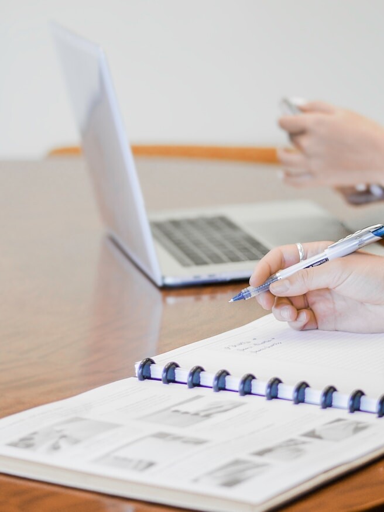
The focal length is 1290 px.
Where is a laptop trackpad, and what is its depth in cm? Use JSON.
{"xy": [298, 230], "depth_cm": 167.5}
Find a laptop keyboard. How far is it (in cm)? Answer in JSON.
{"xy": [206, 240], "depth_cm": 160.8}
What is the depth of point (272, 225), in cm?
169.1
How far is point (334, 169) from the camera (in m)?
1.890
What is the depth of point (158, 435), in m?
1.042
